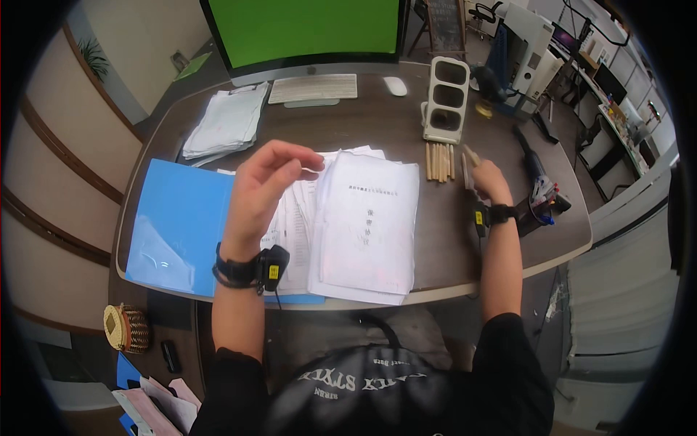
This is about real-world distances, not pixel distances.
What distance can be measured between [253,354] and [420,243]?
0.397 meters

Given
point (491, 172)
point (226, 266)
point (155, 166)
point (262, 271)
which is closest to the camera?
point (226, 266)

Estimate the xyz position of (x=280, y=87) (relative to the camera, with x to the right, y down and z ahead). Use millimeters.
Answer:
(-215, -451, 646)

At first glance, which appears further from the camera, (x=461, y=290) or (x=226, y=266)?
(x=461, y=290)

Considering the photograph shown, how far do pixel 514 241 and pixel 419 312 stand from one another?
32.0cm

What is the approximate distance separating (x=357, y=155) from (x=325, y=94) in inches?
11.05

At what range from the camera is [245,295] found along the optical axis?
28.0 cm

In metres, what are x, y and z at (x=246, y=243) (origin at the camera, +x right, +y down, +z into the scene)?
(-0.119, 0.029, 0.255)

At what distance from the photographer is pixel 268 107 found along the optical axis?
63.2 centimetres

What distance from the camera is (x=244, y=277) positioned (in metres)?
0.274

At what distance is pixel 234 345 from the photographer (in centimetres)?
28.7

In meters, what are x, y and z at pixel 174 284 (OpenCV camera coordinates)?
(-0.387, 0.148, 0.386)

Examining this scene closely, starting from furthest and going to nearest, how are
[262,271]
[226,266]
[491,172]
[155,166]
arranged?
[155,166] → [491,172] → [262,271] → [226,266]

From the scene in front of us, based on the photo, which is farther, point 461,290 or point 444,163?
point 444,163

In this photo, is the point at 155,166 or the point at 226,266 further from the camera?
the point at 155,166

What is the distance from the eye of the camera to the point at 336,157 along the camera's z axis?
0.495 meters

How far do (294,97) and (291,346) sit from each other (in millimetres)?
741

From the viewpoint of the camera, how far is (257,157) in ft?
0.744

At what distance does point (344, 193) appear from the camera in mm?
490

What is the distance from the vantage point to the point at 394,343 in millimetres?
473

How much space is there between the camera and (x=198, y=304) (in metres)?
0.545

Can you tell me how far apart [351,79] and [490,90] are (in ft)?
1.553

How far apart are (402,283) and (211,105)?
0.832 m
